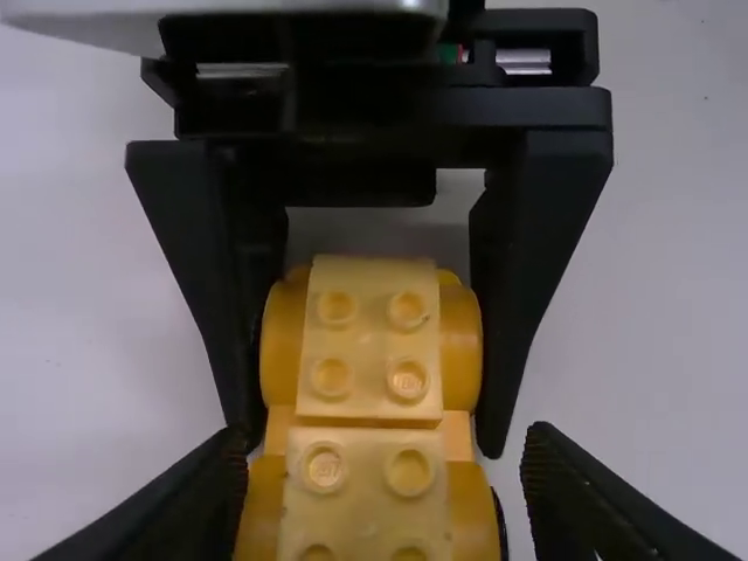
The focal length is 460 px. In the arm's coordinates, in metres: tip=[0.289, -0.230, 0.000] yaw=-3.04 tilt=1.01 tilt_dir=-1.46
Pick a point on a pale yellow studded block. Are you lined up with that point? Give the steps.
Pale yellow studded block: at (365, 490)
Where the gripper would land if lowered vertically: (386, 450)
Gap right in the picture ≈ -0.004 m
Gap up in the picture ≈ -0.008 m
Picture right, in the arm's axes = (cos(yaw), sin(yaw)) = (cos(-3.04), sin(-3.04)) = (-0.995, -0.101)
Picture up, in the arm's axes = (-sin(yaw), cos(yaw)) = (0.101, -0.995)
Move = gap right × picture right + gap up × picture up = -0.004 × (-0.995, -0.101) + (-0.008) × (0.101, -0.995) = (0.003, 0.008) m
Target = tip + move = (0.289, -0.230) + (0.003, 0.008) = (0.292, -0.222) m
Distance to move = √(0.003² + 0.008²) = 0.009 m
Lined up (within 0.02 m)? 0.009 < 0.02, so yes
